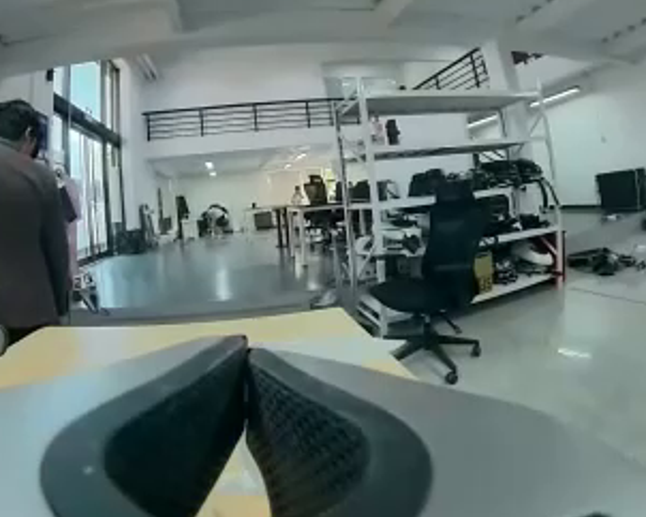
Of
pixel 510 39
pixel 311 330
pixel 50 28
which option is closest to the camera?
pixel 311 330

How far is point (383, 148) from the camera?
7.546ft

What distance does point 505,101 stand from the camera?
2732mm

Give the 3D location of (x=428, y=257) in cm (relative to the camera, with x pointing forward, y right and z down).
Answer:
(226.3, 72.8, 0.6)

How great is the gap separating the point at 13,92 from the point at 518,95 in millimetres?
4975

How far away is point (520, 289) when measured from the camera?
308.2 centimetres

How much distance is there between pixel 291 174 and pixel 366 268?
2697 millimetres

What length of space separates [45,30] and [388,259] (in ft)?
11.355

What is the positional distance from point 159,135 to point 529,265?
193.53 inches

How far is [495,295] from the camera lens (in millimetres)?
2657

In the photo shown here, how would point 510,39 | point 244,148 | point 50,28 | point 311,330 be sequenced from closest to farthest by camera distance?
point 311,330 → point 50,28 → point 510,39 → point 244,148

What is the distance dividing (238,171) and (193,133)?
926 millimetres

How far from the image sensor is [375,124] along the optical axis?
7.676 ft

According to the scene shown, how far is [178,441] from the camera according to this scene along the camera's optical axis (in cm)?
8.4

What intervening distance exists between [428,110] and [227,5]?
6.649ft

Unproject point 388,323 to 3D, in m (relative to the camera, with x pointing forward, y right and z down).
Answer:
(2.525, 0.494, 0.496)

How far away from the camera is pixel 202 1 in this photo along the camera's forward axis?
1.917 metres

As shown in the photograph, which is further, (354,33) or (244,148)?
(244,148)

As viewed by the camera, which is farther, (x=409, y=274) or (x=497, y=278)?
(x=497, y=278)

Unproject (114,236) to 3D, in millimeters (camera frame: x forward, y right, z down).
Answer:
(4293, -3149, -228)

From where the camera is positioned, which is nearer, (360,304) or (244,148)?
(360,304)

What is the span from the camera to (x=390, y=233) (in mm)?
2487

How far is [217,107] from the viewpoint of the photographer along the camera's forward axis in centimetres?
422.4
